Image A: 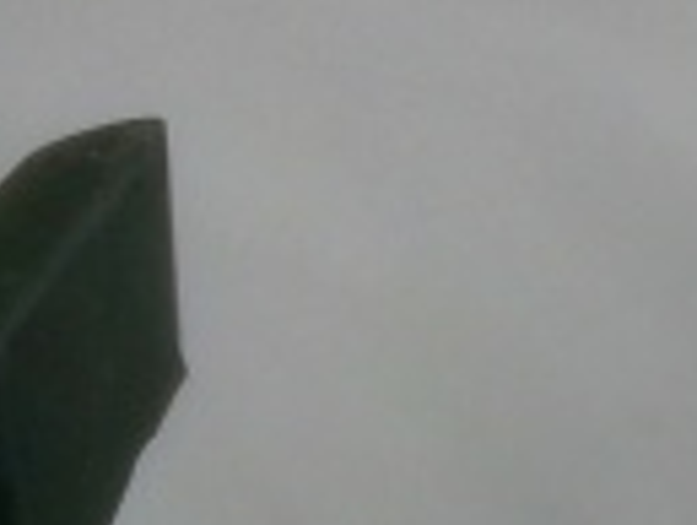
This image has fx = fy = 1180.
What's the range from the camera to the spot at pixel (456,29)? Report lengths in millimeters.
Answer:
Around 294mm.
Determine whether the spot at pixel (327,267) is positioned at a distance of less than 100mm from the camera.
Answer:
nope
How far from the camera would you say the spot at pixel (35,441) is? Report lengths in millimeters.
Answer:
About 77mm from the camera.
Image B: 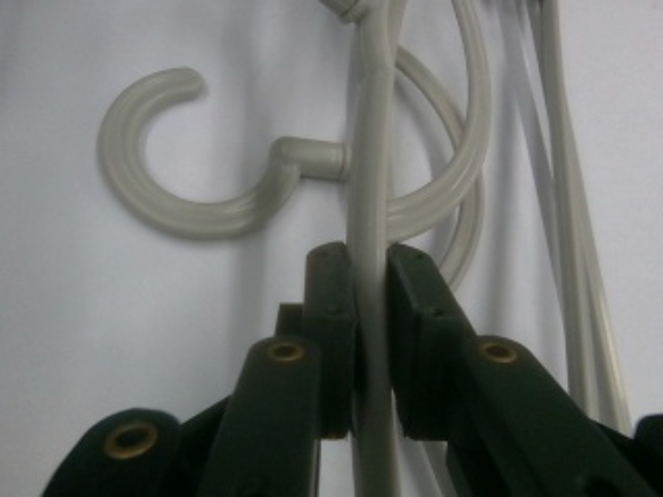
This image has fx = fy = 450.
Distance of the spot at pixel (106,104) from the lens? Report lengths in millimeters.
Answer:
Somewhere near 152mm.
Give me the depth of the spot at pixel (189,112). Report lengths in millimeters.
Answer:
It's about 162mm away.
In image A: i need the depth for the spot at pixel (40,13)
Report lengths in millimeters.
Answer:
Close to 303mm.
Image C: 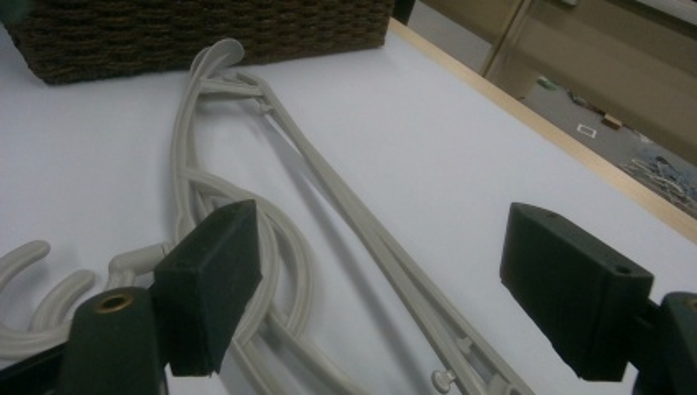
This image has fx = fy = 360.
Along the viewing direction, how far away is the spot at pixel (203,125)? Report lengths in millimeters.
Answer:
Somewhere near 296mm.
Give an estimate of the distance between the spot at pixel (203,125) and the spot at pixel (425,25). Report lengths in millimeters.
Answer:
Straight line: 2374mm.
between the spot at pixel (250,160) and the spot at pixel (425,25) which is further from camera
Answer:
Looks like the spot at pixel (425,25).
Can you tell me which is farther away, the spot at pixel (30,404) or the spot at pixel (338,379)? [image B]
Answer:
The spot at pixel (30,404) is the farther one.
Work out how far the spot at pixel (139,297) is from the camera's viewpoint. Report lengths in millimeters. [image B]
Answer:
Roughly 137mm from the viewpoint.
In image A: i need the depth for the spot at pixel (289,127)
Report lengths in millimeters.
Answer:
I'd say 276mm.
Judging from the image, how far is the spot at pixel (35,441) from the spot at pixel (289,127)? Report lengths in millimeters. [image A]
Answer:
About 204mm apart.
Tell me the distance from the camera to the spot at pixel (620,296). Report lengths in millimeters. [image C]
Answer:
Around 65mm.
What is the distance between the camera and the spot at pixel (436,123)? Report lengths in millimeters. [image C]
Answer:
The camera is 380mm from the spot at pixel (436,123).
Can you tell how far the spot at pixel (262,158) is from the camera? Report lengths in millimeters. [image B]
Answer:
Close to 166mm.
